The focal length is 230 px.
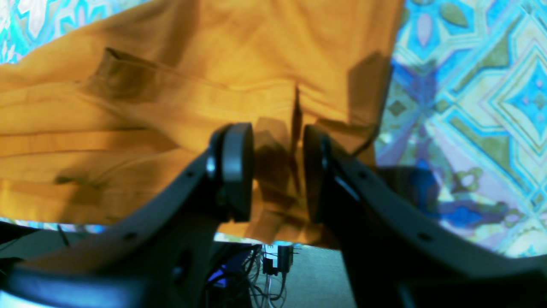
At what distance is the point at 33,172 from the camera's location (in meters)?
0.184

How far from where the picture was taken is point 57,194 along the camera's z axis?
0.193 metres

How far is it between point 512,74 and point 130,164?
230mm

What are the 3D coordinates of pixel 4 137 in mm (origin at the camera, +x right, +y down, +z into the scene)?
(-244, -15, 208)

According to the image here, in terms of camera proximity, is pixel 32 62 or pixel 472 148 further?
pixel 32 62

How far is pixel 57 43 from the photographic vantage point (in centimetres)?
17.1

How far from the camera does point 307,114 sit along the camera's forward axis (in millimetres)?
134

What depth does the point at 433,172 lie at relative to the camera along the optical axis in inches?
5.50

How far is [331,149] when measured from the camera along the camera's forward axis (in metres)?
0.091

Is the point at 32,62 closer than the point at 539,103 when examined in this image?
No

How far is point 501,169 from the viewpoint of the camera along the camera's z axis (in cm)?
13.2

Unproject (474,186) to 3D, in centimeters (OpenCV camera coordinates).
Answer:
(11.7, 1.9, 13.5)

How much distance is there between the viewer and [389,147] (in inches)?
5.68

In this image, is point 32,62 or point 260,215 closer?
point 260,215

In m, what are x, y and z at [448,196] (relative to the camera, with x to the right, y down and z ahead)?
(0.104, 0.025, 0.139)

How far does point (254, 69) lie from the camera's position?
149 mm

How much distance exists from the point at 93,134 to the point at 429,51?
0.780ft

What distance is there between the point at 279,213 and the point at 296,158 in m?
0.036

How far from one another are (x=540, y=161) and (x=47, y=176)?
1.071ft

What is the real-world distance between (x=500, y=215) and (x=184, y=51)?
0.710 feet

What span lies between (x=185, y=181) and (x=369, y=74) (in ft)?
0.388
